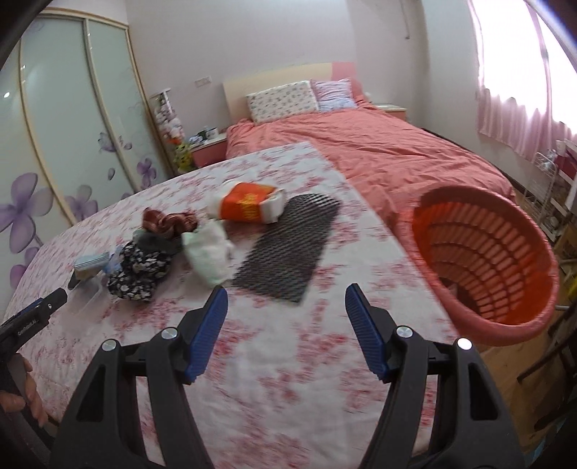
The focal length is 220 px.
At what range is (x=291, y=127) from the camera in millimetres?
1663

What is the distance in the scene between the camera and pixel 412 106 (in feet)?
7.604

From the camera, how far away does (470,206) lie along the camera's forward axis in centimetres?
29.0

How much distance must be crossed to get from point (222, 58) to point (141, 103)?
99.8 centimetres

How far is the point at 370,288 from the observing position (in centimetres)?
18.4

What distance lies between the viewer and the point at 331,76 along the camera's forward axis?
1.936 metres

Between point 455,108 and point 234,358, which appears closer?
point 234,358

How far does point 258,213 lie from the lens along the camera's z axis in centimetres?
25.9

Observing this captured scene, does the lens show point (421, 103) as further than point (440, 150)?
Yes

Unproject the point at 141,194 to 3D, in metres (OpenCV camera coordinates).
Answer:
(-0.387, -0.111, 0.493)

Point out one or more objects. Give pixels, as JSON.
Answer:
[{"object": "orange basket", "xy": [533, 325]}, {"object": "black mesh", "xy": [289, 249]}]

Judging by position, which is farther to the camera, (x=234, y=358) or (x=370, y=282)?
(x=370, y=282)

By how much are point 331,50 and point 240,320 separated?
275.3 centimetres

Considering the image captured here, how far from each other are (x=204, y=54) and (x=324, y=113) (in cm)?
146.0

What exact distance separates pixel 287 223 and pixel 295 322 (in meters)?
0.131

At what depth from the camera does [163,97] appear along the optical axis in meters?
1.701

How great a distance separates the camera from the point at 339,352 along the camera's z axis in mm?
146

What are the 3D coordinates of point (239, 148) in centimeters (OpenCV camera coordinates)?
(-34.7, -63.4, 149.5)
